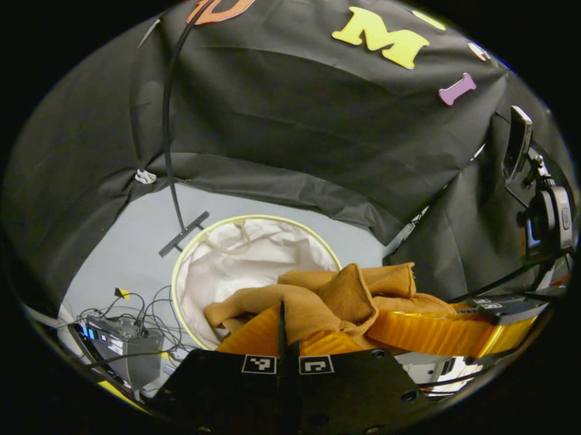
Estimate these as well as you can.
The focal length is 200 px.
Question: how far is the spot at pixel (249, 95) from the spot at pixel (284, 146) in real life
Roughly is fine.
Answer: About 27 cm, straight-line.

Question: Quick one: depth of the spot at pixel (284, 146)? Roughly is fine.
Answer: Maybe 71 cm.

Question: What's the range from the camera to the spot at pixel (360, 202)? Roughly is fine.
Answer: That's 94 cm.

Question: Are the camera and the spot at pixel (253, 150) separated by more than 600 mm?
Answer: Yes.

